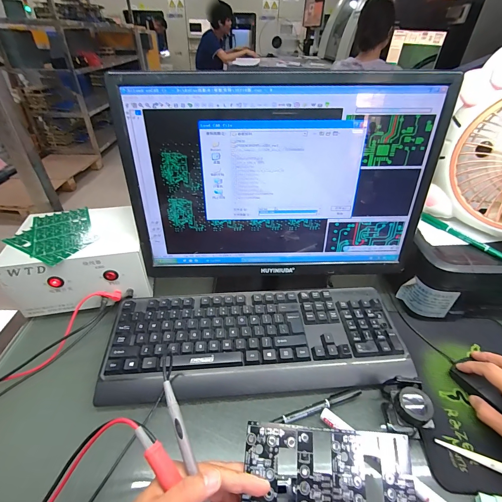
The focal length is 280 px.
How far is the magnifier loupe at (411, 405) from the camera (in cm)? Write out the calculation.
Edges: (411, 382), (411, 438)
Actual span ≈ 7.0 cm
Apparent span = 438 − 382 = 56 px
Distance from the camera = focal length × actual span / apparent span = 280 × 7.0 / 56 = 35.0 cm
